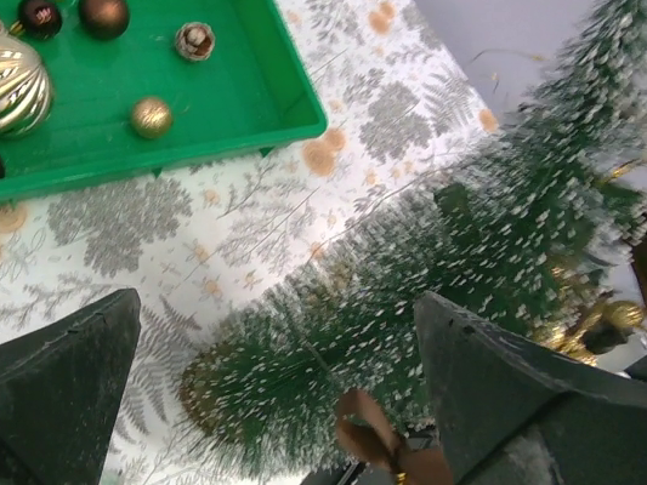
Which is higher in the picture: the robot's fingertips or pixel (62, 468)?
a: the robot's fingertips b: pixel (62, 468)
a: the robot's fingertips
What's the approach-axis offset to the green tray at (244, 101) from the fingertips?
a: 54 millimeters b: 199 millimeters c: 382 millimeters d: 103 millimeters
c: 382 millimeters
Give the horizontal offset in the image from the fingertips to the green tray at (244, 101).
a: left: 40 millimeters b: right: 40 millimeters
a: left: 40 millimeters
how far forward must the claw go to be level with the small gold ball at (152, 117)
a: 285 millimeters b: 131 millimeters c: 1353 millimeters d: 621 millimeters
a: 285 millimeters
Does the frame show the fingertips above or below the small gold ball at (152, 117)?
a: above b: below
b: below
